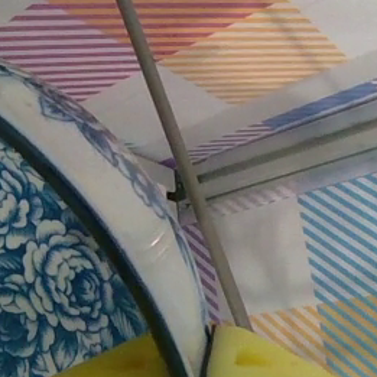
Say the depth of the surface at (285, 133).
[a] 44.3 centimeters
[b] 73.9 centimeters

a

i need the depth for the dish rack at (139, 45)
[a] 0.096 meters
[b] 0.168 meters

b

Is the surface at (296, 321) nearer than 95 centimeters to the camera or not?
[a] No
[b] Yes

b

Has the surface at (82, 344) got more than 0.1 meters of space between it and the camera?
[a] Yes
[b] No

a

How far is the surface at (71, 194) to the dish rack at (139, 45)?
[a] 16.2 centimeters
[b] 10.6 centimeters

b

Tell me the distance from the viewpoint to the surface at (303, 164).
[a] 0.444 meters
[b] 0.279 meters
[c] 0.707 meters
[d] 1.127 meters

a

